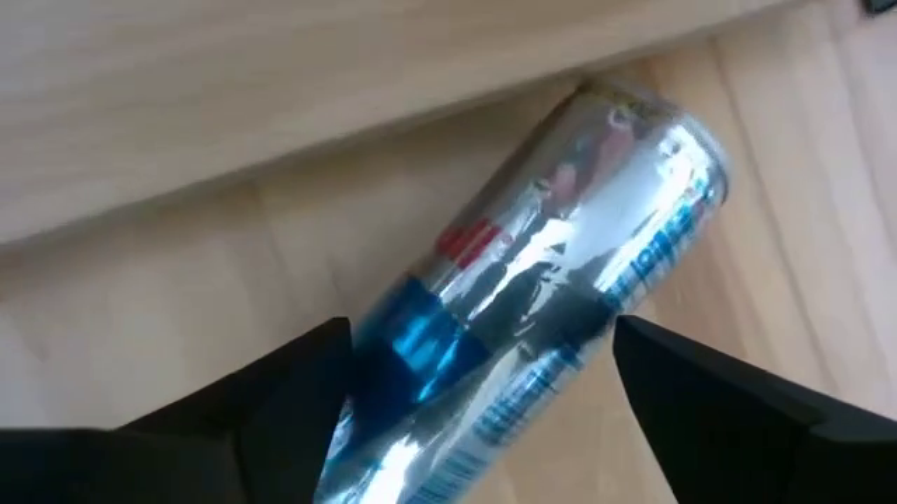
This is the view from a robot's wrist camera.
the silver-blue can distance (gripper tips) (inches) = 0.8
